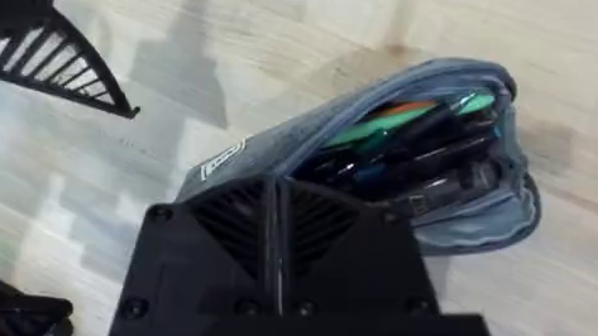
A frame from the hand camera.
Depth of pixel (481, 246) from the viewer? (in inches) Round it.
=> Pixel (481, 246) sits about 11 inches away.
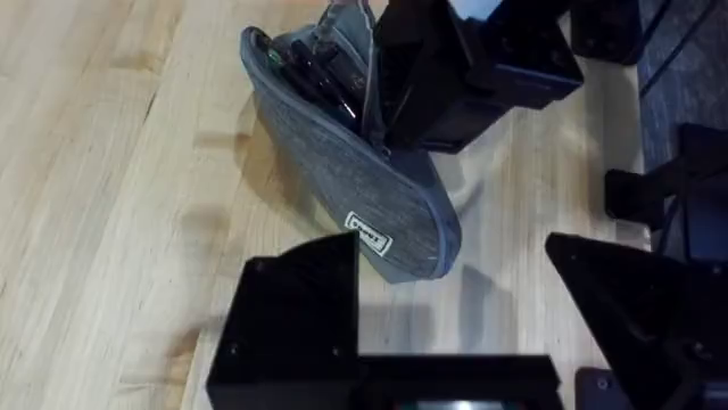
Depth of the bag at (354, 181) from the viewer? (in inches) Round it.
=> The bag at (354, 181) sits about 11 inches away.
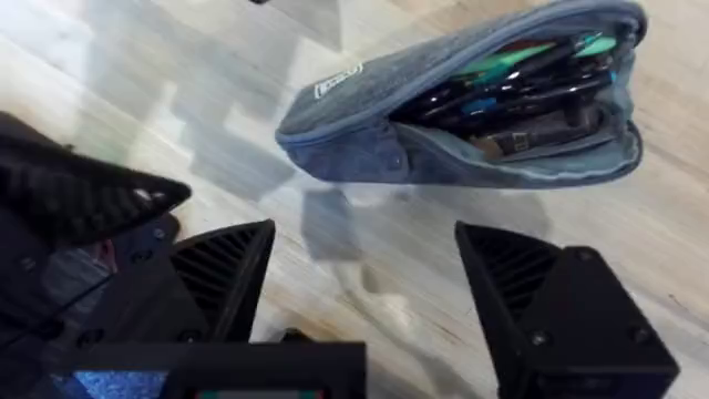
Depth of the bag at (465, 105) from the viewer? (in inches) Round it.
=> The bag at (465, 105) sits about 10 inches away.
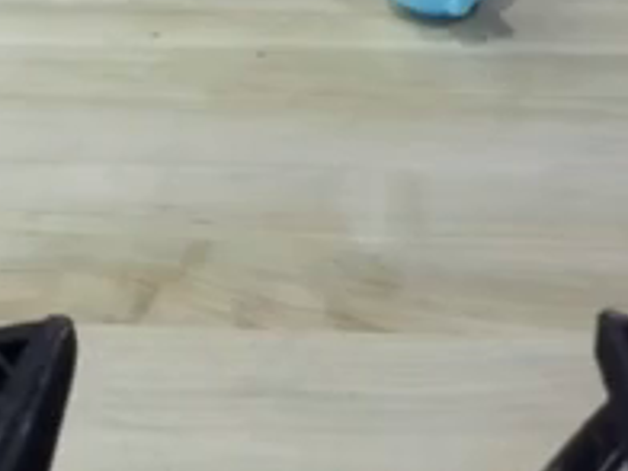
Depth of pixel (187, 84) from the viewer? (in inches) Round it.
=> Pixel (187, 84) sits about 20 inches away.
